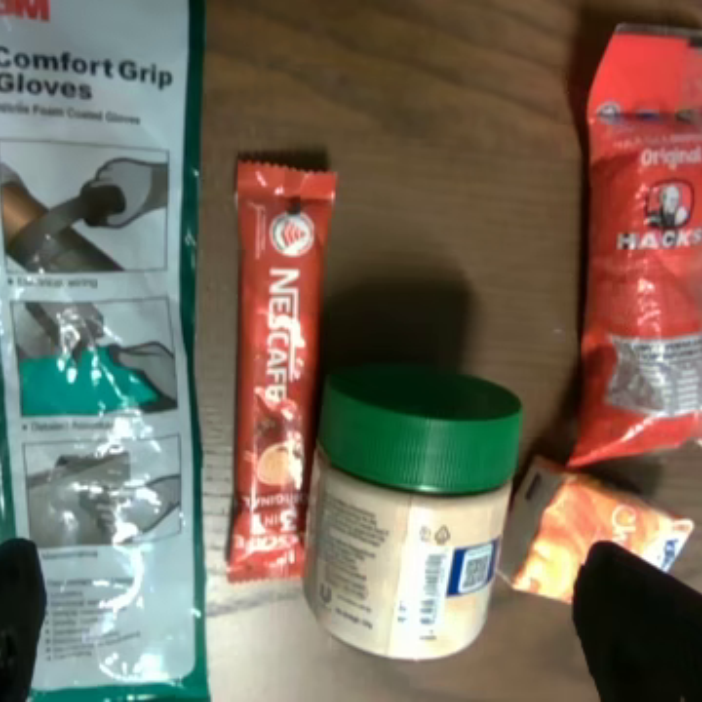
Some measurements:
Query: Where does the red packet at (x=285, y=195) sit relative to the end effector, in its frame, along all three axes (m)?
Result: 0.006 m left / 0.026 m up / 0.140 m forward
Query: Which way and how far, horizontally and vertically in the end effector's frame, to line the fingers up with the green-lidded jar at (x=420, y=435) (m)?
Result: 0.034 m right / 0.030 m down
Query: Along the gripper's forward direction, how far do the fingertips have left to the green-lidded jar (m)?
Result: approximately 0.083 m
